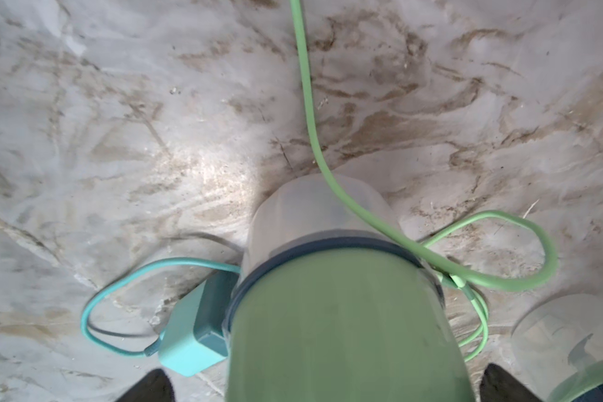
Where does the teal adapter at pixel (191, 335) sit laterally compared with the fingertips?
2.8 inches to the left
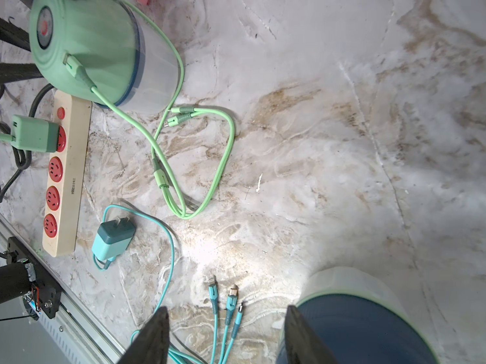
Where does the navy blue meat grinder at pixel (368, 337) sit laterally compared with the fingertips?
2.7 inches to the right
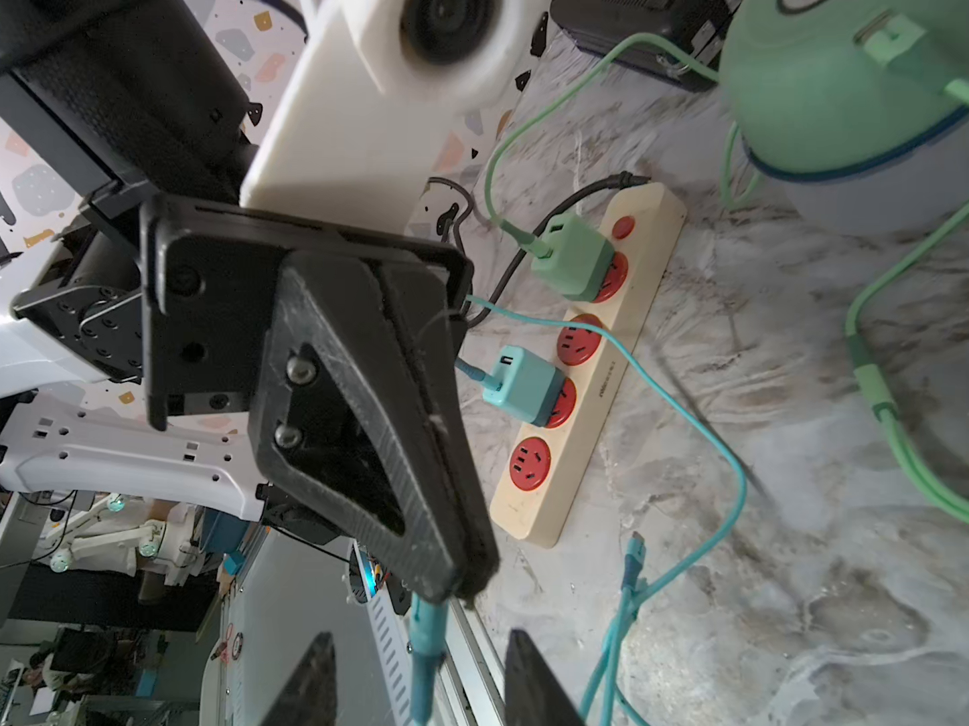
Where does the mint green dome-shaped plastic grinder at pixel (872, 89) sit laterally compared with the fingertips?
6.3 inches to the right
